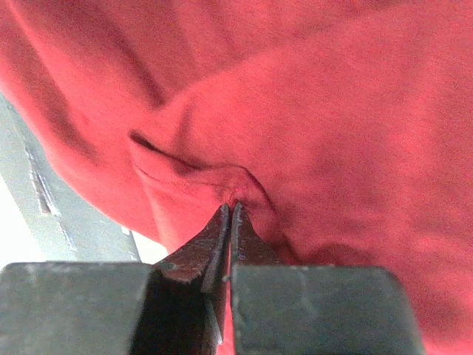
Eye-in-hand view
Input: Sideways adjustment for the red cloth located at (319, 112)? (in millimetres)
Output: right by 36 mm
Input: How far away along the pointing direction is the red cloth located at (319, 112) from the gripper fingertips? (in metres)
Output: 0.013 m
